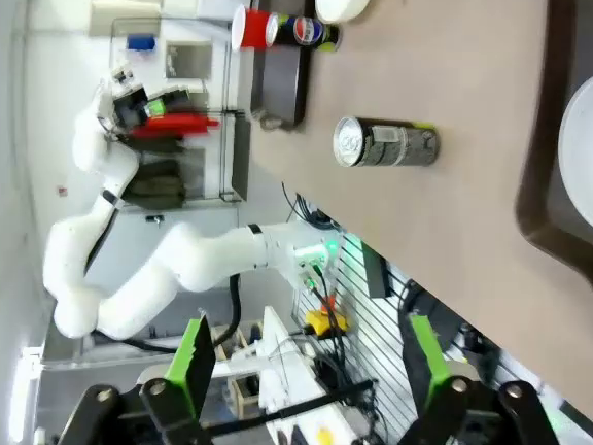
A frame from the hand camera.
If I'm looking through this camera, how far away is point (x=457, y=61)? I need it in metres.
0.361 metres from the camera.
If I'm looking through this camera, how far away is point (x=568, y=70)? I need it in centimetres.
Looks like 24.0 centimetres.
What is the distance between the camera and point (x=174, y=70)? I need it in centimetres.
The depth is 340.2 centimetres.
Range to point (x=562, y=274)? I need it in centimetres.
27.2 centimetres, roughly.
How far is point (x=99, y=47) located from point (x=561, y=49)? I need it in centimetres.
~382.2 centimetres
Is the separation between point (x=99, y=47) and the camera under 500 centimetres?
yes
